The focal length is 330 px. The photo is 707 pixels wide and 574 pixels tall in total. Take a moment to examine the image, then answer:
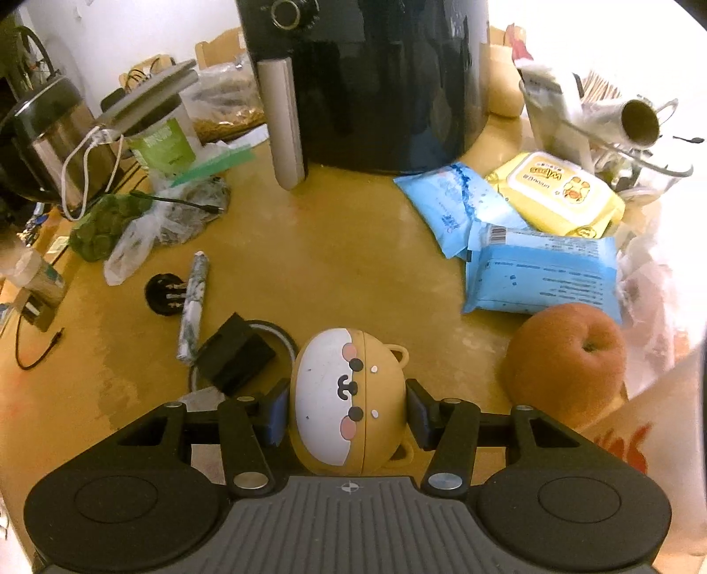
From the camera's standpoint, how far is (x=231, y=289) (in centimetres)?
28.0

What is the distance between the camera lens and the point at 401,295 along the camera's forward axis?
252 millimetres

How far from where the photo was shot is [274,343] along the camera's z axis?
0.784 ft

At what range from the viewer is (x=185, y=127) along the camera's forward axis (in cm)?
37.0

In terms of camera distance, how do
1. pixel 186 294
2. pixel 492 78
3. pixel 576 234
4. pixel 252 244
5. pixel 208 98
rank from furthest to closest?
1. pixel 208 98
2. pixel 492 78
3. pixel 252 244
4. pixel 186 294
5. pixel 576 234

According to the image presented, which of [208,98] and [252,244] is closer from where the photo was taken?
[252,244]

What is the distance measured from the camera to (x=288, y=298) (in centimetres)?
26.5

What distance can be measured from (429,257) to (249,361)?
0.538 feet

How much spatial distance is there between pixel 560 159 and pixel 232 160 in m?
0.36

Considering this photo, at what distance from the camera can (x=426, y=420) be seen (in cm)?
9.5

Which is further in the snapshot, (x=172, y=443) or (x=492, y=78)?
(x=492, y=78)

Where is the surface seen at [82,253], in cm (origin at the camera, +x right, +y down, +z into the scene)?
(-36.0, -7.3, 33.6)

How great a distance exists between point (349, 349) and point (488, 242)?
160mm

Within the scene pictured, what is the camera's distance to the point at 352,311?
0.25 meters

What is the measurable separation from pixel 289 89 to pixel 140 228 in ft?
0.75

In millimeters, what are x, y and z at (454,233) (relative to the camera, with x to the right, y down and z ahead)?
(85, -60, 255)

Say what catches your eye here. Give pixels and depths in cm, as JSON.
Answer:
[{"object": "brown fruit", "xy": [568, 358], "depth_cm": 14.3}]

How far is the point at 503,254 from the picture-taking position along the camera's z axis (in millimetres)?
218
